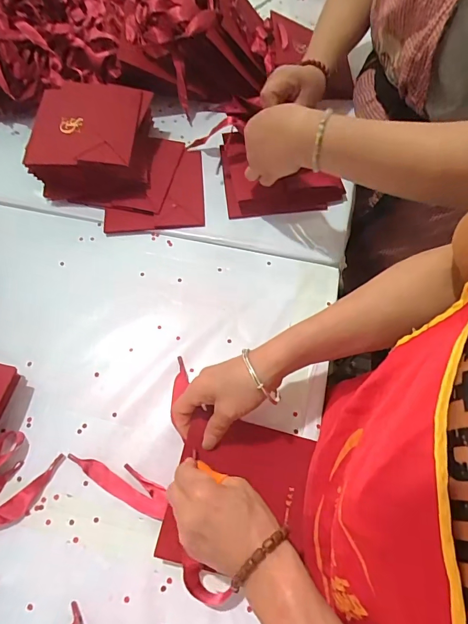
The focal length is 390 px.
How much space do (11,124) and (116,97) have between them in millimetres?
205

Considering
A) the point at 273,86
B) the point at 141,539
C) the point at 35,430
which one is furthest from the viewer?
the point at 273,86

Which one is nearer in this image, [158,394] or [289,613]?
[289,613]

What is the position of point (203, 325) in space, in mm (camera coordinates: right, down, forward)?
(-38, 17, 485)

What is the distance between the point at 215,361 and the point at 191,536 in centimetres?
20.1

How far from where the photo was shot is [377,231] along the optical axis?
67.2 centimetres

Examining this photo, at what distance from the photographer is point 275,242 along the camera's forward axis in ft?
1.739

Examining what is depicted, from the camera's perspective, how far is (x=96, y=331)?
18.88 inches

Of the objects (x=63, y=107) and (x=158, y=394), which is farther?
(x=63, y=107)

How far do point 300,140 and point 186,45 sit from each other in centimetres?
27.9

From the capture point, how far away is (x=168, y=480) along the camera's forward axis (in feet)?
1.321

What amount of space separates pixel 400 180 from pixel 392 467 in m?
0.297

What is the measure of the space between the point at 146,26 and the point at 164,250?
0.337 m

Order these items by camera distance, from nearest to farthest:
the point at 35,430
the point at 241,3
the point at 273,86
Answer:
the point at 35,430, the point at 273,86, the point at 241,3

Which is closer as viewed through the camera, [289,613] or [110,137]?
[289,613]

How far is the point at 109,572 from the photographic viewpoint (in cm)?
37.7

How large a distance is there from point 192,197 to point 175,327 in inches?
7.73

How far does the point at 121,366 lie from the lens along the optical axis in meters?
0.464

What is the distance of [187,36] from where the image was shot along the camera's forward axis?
54.3 centimetres

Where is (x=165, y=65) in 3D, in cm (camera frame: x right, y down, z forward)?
(-10.2, -37.0, 58.5)

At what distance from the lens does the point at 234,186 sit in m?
0.554

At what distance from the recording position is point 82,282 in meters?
0.510

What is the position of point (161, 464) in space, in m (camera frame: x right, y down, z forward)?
(-0.077, 0.161, 0.413)
